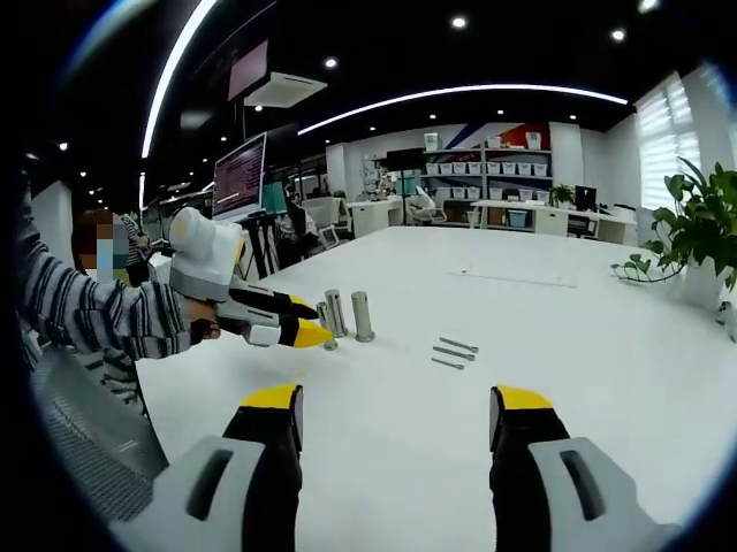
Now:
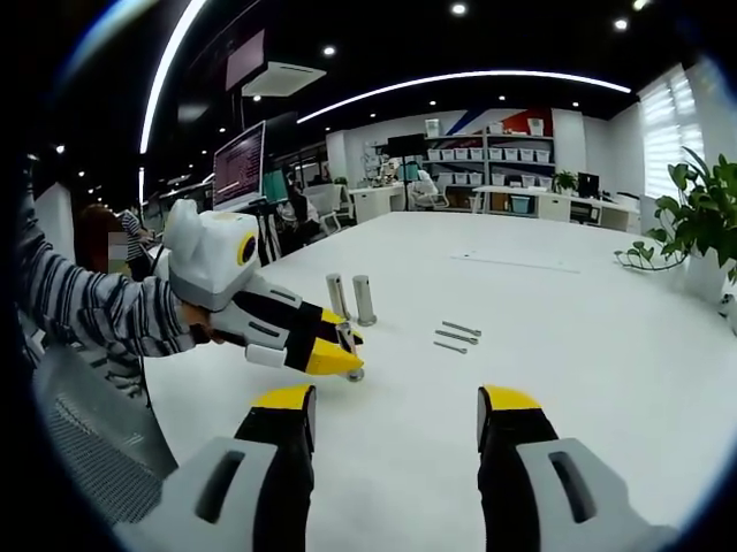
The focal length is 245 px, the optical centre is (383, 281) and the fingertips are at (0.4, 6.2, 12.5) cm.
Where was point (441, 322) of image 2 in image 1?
[438, 338]
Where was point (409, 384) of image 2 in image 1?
[406, 399]
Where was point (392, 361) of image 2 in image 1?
[389, 377]
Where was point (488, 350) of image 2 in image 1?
[486, 364]
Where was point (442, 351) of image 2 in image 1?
[440, 367]
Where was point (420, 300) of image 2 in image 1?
[418, 316]
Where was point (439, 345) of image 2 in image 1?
[436, 361]
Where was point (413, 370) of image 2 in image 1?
[411, 386]
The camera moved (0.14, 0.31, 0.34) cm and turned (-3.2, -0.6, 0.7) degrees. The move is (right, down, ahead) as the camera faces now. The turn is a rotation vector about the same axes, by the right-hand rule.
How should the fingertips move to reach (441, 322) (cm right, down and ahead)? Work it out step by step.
Same point in image 1: (438, 338)
Lens distortion: small
With the camera's turn undone = (438, 338) rotated by (3.2, 0.6, -0.7) degrees = (441, 323)
Parallax in y = 323 - 322 = 1 px, too small to triangulate
Depth: about 30.3 cm
Right of the camera: about 7.4 cm
Down from the camera: about 5.3 cm
Offset = (right, down, depth) - fingertips = (7.4, 5.3, 30.3) - (0.4, 6.2, 12.5) = (7.0, -0.9, 17.8) cm
Between the fingers? no
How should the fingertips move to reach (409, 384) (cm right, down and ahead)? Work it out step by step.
Same point in image 1: (406, 399)
Lens distortion: small
With the camera's turn undone = (406, 399) rotated by (3.2, 0.6, -0.7) degrees = (409, 382)
Parallax in y = 382 - 384 = -2 px, too small to triangulate
Depth: about 21.6 cm
Right of the camera: about 2.4 cm
Down from the camera: about 9.8 cm
Offset = (right, down, depth) - fingertips = (2.4, 9.8, 21.6) - (0.4, 6.2, 12.5) = (2.0, 3.6, 9.1) cm
Between the fingers? no
